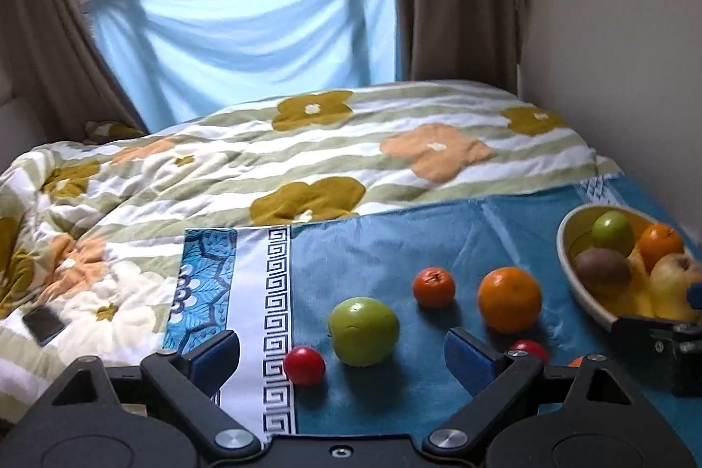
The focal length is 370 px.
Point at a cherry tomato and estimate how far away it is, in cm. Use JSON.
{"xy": [303, 364], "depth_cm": 26.8}
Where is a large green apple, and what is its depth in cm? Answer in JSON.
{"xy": [362, 326], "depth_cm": 26.4}
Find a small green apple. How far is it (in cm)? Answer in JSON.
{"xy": [611, 232], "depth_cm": 30.1}
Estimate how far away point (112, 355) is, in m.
0.516
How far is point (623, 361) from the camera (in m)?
0.239
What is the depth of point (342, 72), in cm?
147.9
